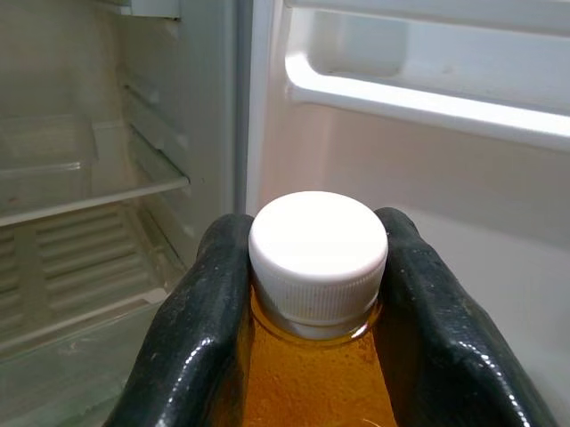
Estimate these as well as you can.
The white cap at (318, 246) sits 6.9cm from the camera.
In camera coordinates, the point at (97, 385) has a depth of 52.2cm.
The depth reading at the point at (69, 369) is 47.6cm.
